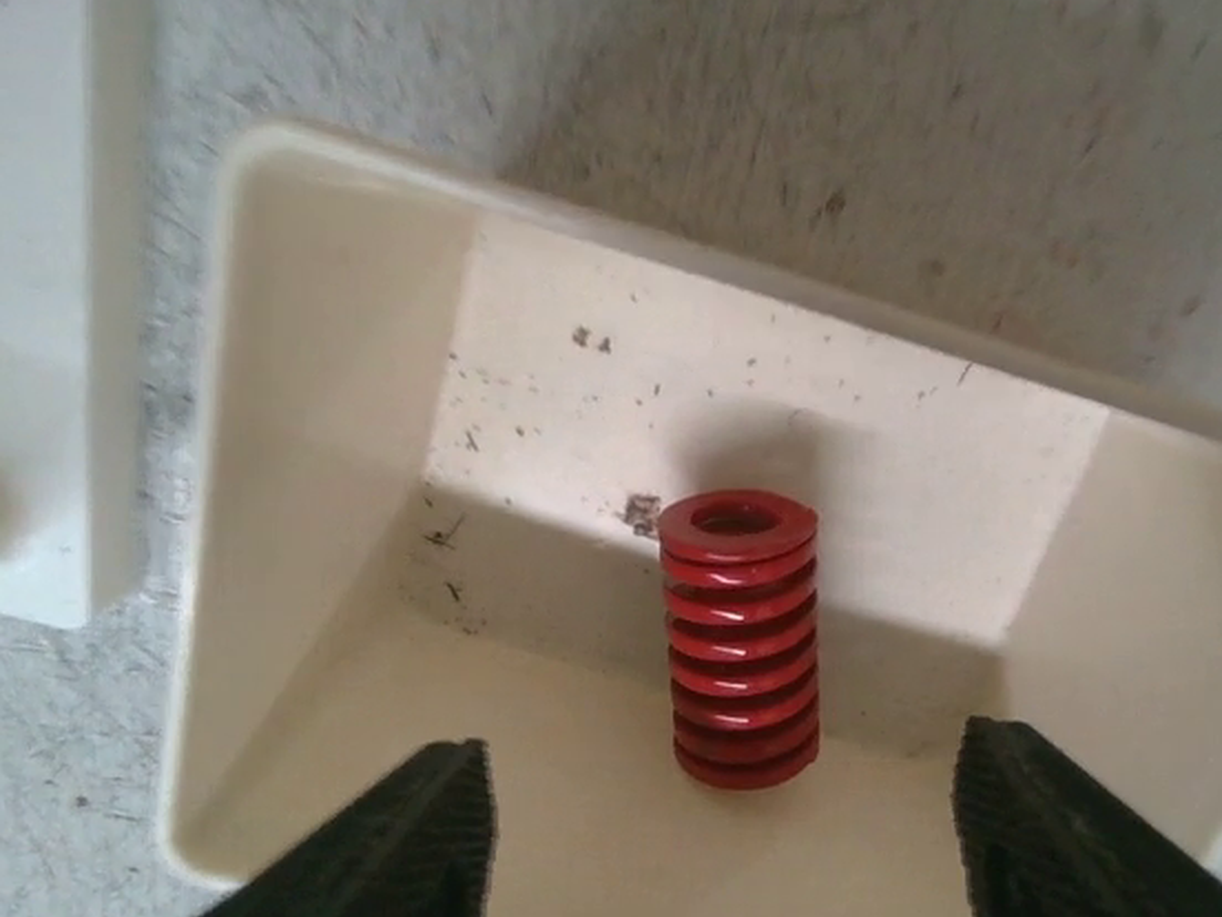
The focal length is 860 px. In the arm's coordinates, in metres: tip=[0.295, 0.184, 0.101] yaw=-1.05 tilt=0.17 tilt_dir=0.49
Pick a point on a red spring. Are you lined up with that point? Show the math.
Red spring: pixel (736, 545)
Where the gripper would land: (712, 573)
Error right in the image ≈ 0.004 m
Error up in the image ≈ 0.005 m
Image right, in the arm's axes = (cos(yaw), sin(yaw)) = (cos(-1.05), sin(-1.05)) = (0.498, -0.867)
Image up, in the arm's axes = (-sin(yaw), cos(yaw)) = (0.867, 0.498)
Move = error right × image right + error up × image up = 0.004 × (0.498, -0.867) + 0.005 × (0.867, 0.498) = (0.006, -0.001) m
Target = tip + move = (0.295, 0.184) + (0.006, -0.001) = (0.301, 0.183) m
Distance to move = √(0.006² + (-0.001)²) = 0.006 m
Lined up (within 0.02 m)? 0.006 < 0.02, so yes
